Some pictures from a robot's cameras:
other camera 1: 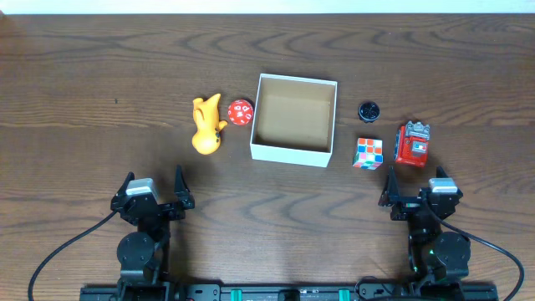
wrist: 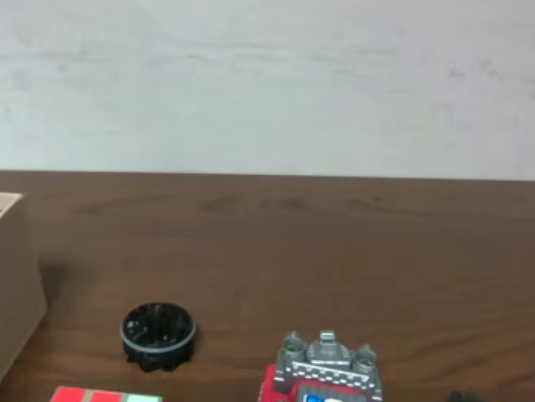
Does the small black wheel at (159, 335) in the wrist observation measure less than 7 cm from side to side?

Yes

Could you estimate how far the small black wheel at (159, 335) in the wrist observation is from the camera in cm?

33.9 cm

